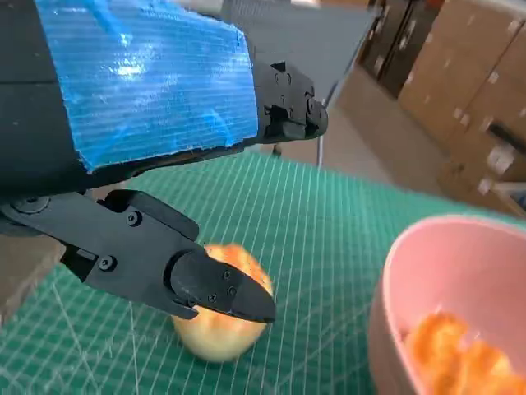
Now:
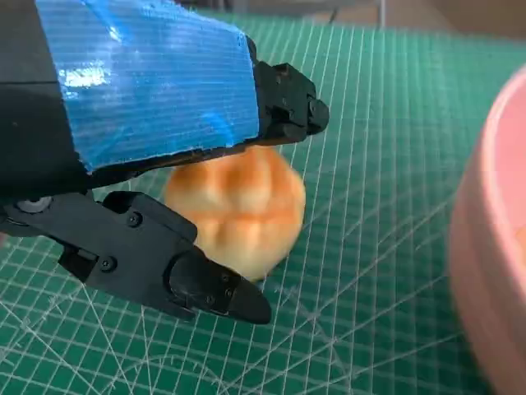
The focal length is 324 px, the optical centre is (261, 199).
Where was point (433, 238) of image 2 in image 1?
[359, 331]
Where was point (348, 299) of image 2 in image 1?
[300, 377]
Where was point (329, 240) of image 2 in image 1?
[286, 330]
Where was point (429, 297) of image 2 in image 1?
[356, 377]
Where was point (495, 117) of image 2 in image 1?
[390, 259]
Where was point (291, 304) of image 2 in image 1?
[257, 379]
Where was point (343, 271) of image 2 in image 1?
[295, 355]
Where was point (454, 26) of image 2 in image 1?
[375, 153]
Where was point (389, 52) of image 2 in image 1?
[329, 186]
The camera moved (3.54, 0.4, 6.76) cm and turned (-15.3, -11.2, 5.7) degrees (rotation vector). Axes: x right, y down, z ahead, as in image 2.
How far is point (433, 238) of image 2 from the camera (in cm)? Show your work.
Match in image 1: (359, 331)
Lens distortion: small
Corrected for the turn = (359, 331) rotated by (15.3, 11.2, -5.7) degrees = (433, 231)
Shift in y = 231 - 238 = -7 px, too small to triangulate
Estimated depth ~ 18.7 cm
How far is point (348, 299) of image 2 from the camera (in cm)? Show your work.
Match in image 1: (300, 377)
Lens distortion: small
Corrected for the turn = (300, 377) rotated by (15.3, 11.2, -5.7) degrees = (372, 275)
Shift in x = 372 - 348 = 24 px
Pixels from centre = 372 - 261 = 111 px
Depth = (focal length * move right - pixels from centre * move ahead) / shift = (324 * 3.54 - 111 * 6.76) / 24 = (1146.96 - 750.36) / 24 = 396.6 / 24 = 16.5 cm
